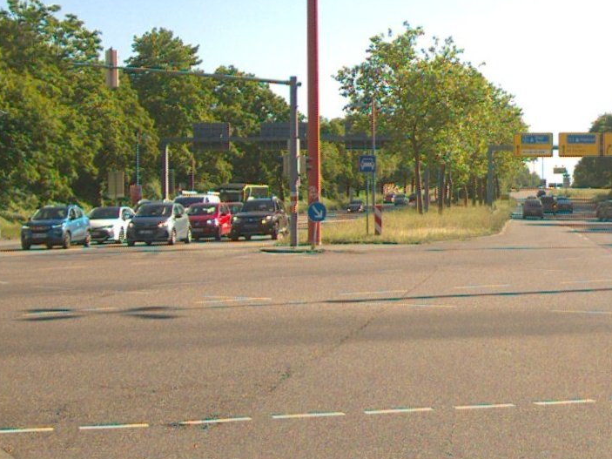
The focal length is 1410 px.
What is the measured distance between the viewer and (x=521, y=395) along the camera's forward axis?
1154 centimetres

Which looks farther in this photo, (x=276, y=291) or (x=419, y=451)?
(x=276, y=291)

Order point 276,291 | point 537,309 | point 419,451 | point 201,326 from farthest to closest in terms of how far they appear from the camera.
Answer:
point 276,291 → point 537,309 → point 201,326 → point 419,451

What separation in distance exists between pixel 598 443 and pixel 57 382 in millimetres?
5367

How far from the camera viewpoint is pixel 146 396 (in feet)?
39.1

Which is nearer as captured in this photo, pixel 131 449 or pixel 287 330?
pixel 131 449

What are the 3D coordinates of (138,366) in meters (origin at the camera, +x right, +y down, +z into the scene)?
(-1.55, 1.23, 13.68)

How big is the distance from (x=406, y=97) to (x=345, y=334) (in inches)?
2483

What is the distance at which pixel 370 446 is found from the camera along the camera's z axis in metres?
9.23

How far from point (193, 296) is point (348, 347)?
27.6 ft

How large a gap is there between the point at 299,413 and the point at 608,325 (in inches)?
303

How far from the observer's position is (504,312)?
19.7 m

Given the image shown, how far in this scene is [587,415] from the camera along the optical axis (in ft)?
34.0

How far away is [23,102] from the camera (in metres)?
79.6

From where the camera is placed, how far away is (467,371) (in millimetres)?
12949

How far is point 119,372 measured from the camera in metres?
13.3

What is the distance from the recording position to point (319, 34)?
48354 millimetres

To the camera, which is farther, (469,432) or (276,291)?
(276,291)

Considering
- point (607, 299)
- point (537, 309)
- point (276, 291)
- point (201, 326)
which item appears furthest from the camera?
point (276, 291)

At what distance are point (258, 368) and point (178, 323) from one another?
4977mm

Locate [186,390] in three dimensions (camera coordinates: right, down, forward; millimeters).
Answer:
(-982, 1293, 12167)

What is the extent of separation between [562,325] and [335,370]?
5.38 meters

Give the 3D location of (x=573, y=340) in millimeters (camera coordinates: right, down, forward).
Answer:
(3025, 1217, 15798)
